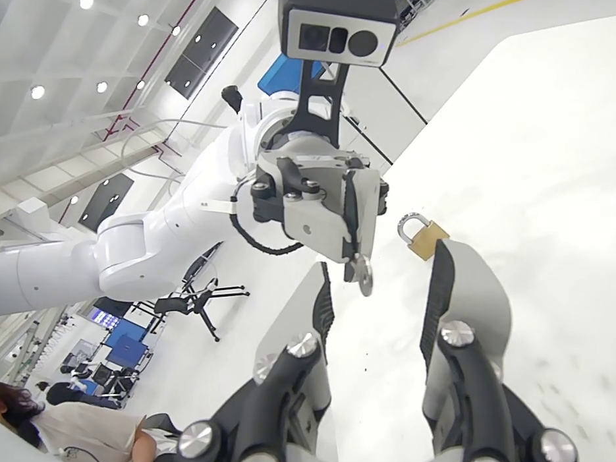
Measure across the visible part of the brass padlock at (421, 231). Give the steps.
Real size ≈ 4.4 cm
Opposite edges: (408, 247), (431, 220)
Size in pixels = √((431 - 408)² + (247 - 220)²) = 35 px
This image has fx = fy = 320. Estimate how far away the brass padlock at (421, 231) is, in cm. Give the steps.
Distance from the camera = focal length × real size / size in pixels = 320 × 4.4 / 35 = 40.2 cm
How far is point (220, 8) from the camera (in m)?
5.004
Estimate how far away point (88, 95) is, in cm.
486.0
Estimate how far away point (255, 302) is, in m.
3.262
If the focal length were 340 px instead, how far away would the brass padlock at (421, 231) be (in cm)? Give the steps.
Distance from the camera = focal length × real size / size in pixels = 340 × 4.4 / 35 = 42.7 cm
